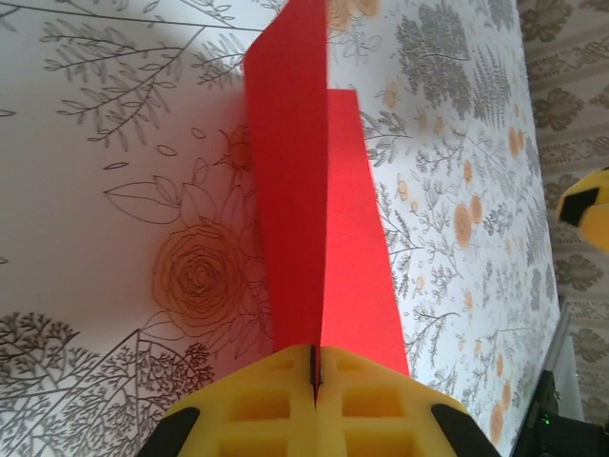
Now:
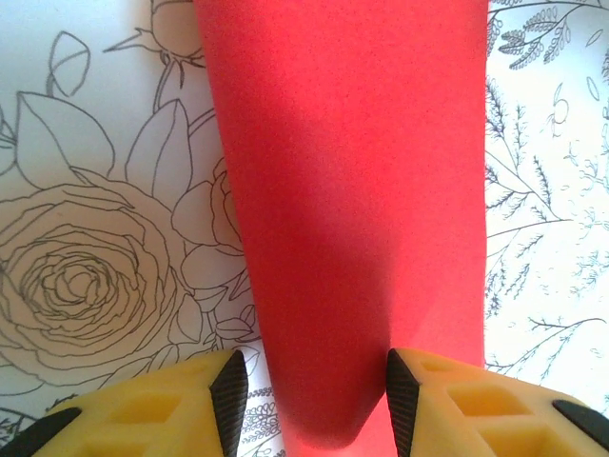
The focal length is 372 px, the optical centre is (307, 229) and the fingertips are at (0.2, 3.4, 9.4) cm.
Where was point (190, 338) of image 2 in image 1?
[248, 311]
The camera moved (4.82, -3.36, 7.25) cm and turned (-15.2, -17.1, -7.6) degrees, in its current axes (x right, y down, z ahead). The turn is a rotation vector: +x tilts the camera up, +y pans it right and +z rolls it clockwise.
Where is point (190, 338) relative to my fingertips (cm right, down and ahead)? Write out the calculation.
In image 1: (248, 311)
Lens distortion: small
Without the rotation = (248, 311) rotated by (15.2, 17.1, 7.6) degrees = (357, 210)
Shift in x = 357 − 190 = 167 px
Pixels from centre = 357 − 307 = 50 px
Depth = (focal length × move right − pixels from centre × move ahead) ÷ shift = (372 × 4.82 − 50 × 7.25) ÷ 167 = (1793.04 − 362.5) ÷ 167 = 1430.54 ÷ 167 = 8.6 cm
Right of the camera = (x − centre x) × depth ÷ focal length = (190 − 307) × 8.6 ÷ 372 = -2.7 cm
Down from the camera = (y − centre y) × depth ÷ focal length = (338 − 229) × 8.6 ÷ 372 = 2.5 cm
From the fingertips = (right, down, depth) − fingertips = (-2.7, 2.5, 8.6) − (0.2, 3.4, 9.4) = (-2.9, -0.9, -0.8) cm
Between the fingers? maybe
